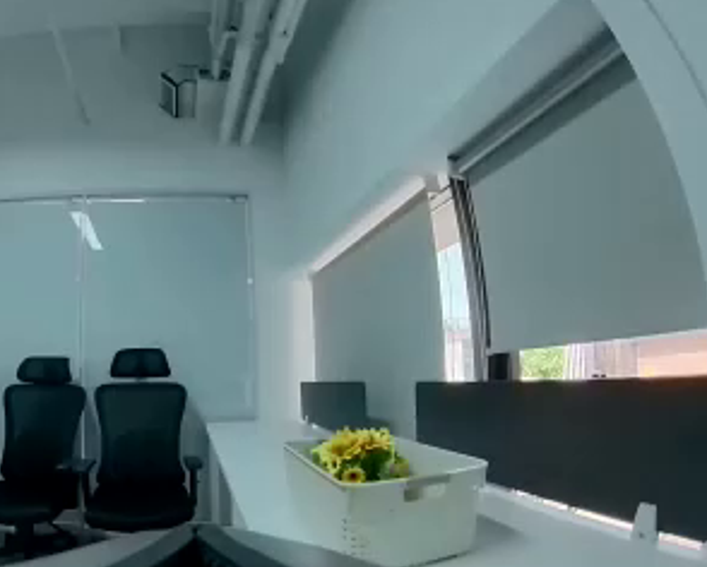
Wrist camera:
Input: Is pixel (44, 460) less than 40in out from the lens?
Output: no
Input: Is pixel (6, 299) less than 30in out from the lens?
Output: no
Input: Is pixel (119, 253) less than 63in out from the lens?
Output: no
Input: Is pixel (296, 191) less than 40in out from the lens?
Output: no
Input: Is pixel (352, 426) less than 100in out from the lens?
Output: yes
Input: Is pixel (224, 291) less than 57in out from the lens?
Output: no
